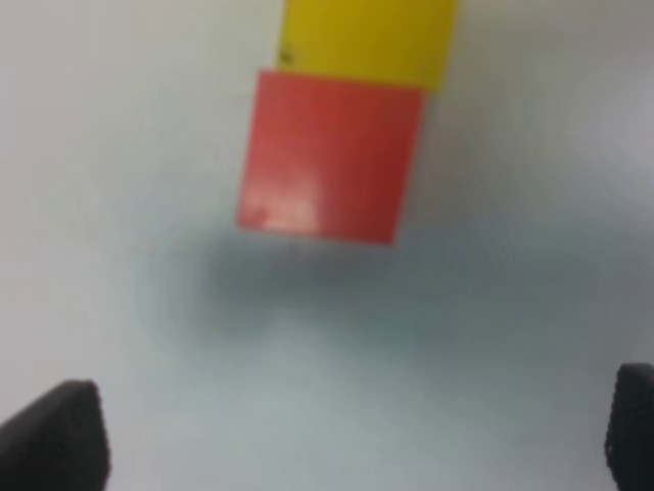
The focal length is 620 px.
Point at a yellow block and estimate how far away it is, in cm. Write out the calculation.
Pixel: (386, 41)
Edges: (285, 25), (449, 45)
Apparent size = √((449 - 285)² + (45 - 25)²) = 165 px
True size ≈ 3.8 cm
Depth = focal length · true size / apparent size = 620 · 3.8 / 165 = 14.3 cm
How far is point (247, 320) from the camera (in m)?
0.19
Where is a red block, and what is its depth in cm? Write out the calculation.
Pixel: (332, 143)
Edges: (250, 147), (409, 169)
Apparent size = √((409 - 250)² + (169 - 147)²) = 161 px
True size ≈ 3.9 cm
Depth = focal length · true size / apparent size = 620 · 3.9 / 161 = 15.0 cm
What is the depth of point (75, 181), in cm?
19.0
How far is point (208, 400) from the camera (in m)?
0.20
